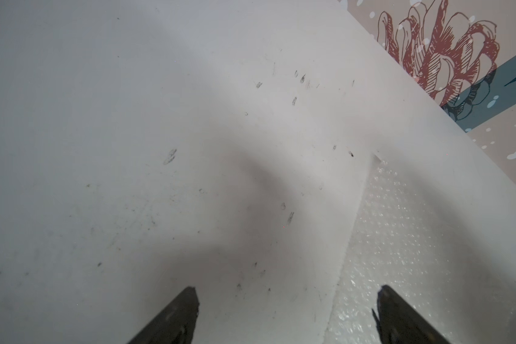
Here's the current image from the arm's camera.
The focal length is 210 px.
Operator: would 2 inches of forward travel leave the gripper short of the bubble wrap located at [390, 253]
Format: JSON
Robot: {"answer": true}
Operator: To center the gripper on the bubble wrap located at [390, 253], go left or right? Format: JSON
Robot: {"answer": "right"}
